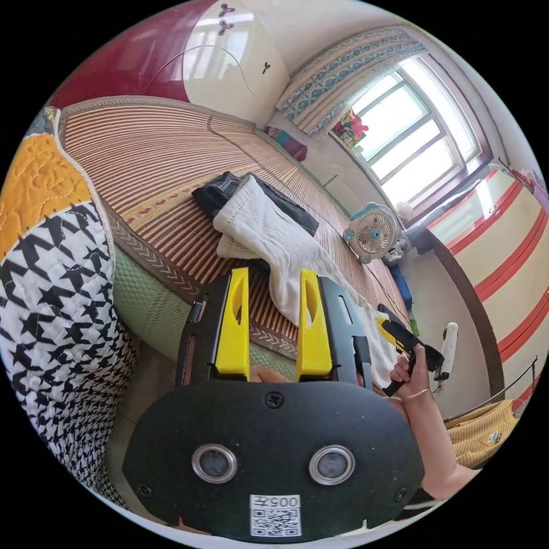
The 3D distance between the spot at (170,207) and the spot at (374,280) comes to 48.5 inches.
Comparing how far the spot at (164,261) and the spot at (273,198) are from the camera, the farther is the spot at (273,198).
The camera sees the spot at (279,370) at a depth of 11.2 inches.
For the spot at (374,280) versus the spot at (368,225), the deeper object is the spot at (374,280).
